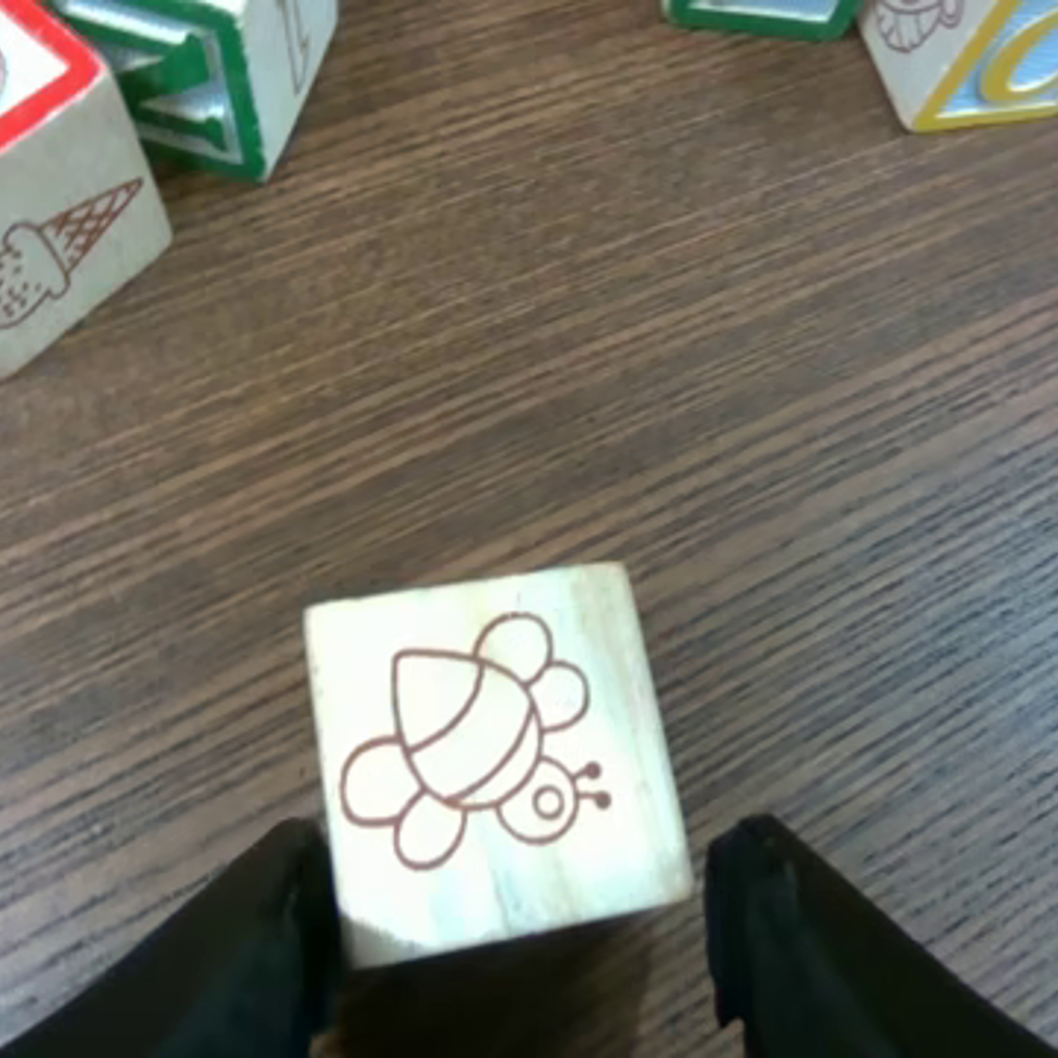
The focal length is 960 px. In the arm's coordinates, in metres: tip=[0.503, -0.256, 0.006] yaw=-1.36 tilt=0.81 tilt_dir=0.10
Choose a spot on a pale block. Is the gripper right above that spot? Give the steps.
Pale block: at (506, 824)
Going straight down, the gripper lands at: (529, 870)
Gap right in the image ≈ -0.003 m
Gap up in the image ≈ 0.004 m
Image right, in the arm's axes = (cos(yaw), sin(yaw)) = (cos(-1.36), sin(-1.36)) = (0.209, -0.978)
Image up, in the arm's axes = (-sin(yaw), cos(yaw)) = (0.978, 0.209)
Move = gap right * image right + gap up * image up = -0.003 * (0.209, -0.978) + 0.004 * (0.978, 0.209) = (0.003, 0.004) m
Target = tip + move = (0.503, -0.256) + (0.003, 0.004) = (0.506, -0.252) m
Distance to move = sqrt(0.003^2 + 0.004^2) = 0.005 m
Lined up (within 0.02 m)? 0.005 < 0.02, so yes
